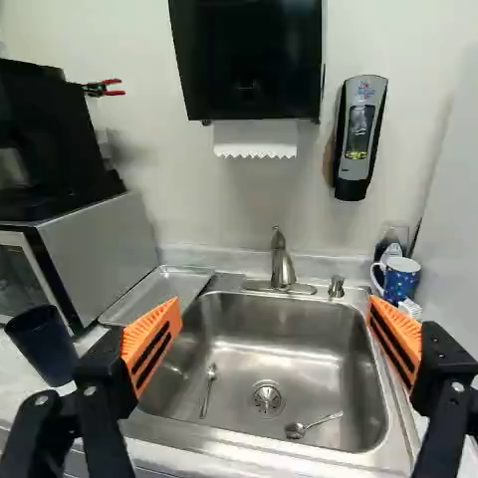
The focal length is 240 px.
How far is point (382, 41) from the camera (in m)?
0.541
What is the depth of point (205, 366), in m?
0.763
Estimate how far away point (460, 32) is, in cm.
50.3
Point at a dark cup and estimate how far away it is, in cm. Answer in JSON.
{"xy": [38, 333], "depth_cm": 43.7}
